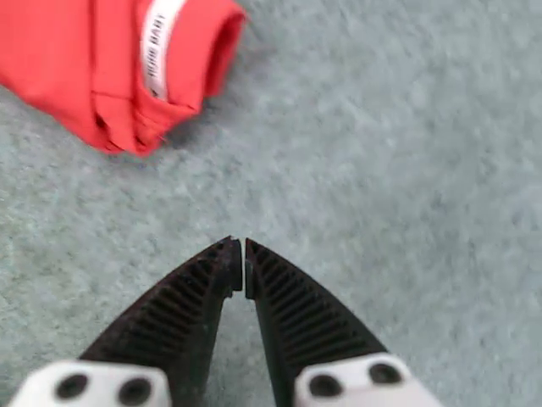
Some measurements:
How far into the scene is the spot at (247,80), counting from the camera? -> 8.4 inches.
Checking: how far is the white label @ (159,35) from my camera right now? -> 6.4 inches.
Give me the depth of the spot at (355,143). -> 9.2 inches.
